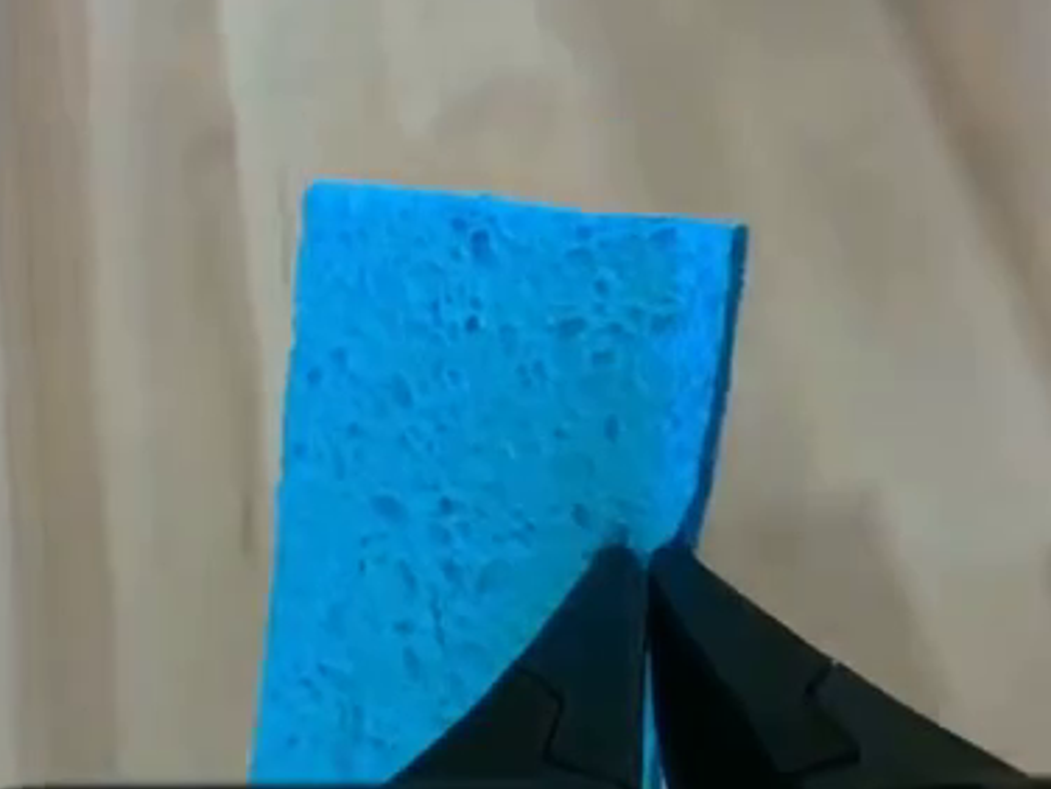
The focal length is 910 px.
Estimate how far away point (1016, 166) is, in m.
0.208
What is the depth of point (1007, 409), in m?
0.195
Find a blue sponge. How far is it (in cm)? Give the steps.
Position in the image: (510, 359)
Edges: (283, 480), (701, 518)
Size in pixels = sqrt((701 - 283)^2 + (518 - 480)^2) = 420 px
True size ≈ 5.8 cm
Depth = focal length * true size / size in pixels = 910 * 5.8 / 420 = 12.6 cm
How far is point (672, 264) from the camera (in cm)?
11.5
